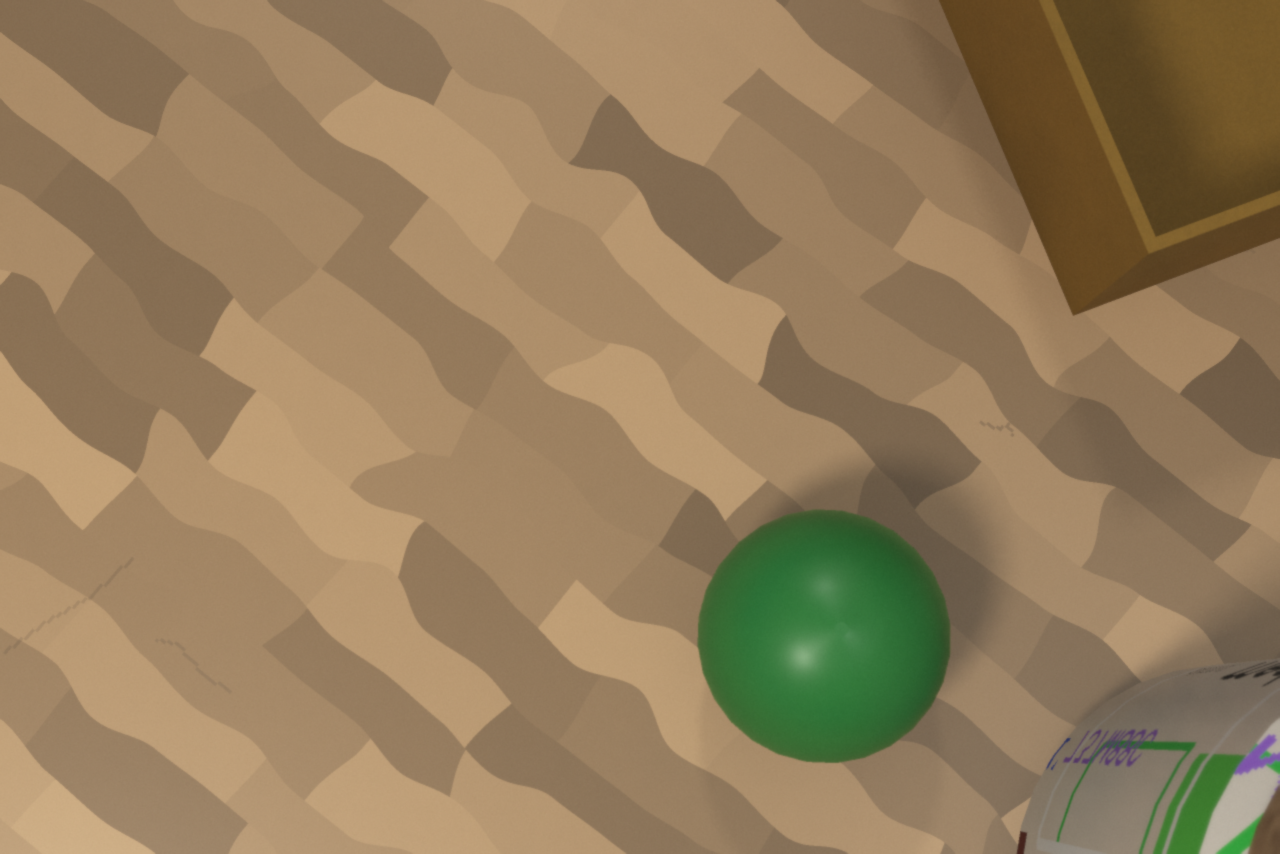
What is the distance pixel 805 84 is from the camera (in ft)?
1.099

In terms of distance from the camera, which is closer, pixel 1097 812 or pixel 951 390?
pixel 1097 812

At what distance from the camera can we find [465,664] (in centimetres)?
31.7

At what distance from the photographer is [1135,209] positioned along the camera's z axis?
0.288m

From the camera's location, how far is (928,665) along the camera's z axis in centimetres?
28.7

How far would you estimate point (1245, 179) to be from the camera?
0.332 m

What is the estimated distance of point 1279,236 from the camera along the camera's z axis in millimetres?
331

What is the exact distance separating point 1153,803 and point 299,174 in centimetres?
17.7

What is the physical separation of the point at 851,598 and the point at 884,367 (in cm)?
5.9

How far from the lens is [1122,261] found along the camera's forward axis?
11.75 inches

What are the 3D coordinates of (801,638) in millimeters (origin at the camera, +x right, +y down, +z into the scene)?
(24, 31, 281)

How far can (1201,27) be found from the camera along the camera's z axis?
336 millimetres

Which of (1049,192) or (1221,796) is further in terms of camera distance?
(1049,192)

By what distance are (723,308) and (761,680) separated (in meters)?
0.073

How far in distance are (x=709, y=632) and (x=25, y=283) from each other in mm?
133

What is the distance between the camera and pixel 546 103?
333 millimetres

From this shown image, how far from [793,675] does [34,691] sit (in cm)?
12.7

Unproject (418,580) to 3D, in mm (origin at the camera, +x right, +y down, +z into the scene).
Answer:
(-37, 26, 319)

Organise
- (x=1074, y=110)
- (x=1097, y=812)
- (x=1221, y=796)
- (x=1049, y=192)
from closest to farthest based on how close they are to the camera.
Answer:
(x=1221, y=796) → (x=1097, y=812) → (x=1074, y=110) → (x=1049, y=192)

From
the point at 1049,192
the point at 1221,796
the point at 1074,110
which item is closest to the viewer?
the point at 1221,796

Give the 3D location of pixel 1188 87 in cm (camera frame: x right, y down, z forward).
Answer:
(9.7, -6.0, 33.4)

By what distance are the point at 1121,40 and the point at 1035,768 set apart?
0.420 feet

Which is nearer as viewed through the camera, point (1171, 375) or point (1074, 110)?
point (1074, 110)
